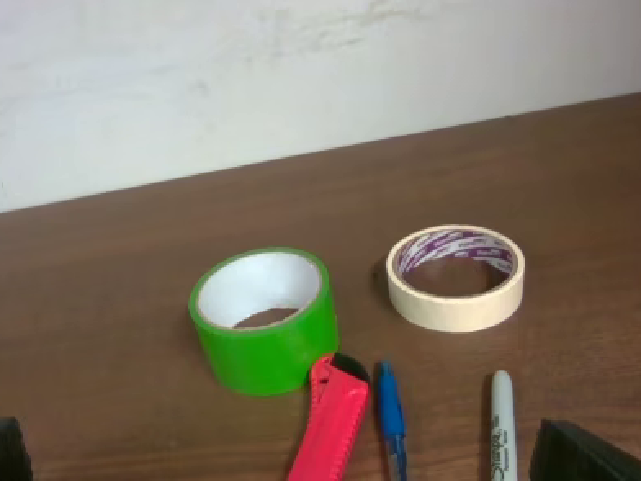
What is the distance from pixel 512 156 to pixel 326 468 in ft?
1.272

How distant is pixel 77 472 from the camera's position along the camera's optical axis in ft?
0.965

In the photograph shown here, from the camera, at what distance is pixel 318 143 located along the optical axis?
2.042 feet

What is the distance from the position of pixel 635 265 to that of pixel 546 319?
85mm

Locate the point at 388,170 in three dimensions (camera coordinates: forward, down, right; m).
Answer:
(0.555, -0.071, 0.069)

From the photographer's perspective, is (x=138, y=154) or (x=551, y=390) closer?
(x=551, y=390)

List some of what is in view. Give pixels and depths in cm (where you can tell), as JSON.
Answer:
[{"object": "green tape roll", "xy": [262, 321]}, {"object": "orange cutter", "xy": [319, 465], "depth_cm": 26.5}]

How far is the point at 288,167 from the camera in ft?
1.972

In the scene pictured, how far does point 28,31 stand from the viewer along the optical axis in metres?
0.528

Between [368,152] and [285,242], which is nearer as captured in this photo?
[285,242]

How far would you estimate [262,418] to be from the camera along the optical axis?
0.310m

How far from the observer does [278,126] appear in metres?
0.608

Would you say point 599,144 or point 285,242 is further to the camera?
point 599,144

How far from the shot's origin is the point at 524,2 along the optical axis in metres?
0.562

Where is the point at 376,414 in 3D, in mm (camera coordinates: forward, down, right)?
(301, 99, 31)

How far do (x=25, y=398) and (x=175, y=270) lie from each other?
0.513ft

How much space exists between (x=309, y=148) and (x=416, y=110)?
0.128m

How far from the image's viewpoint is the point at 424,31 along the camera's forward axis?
22.36 inches
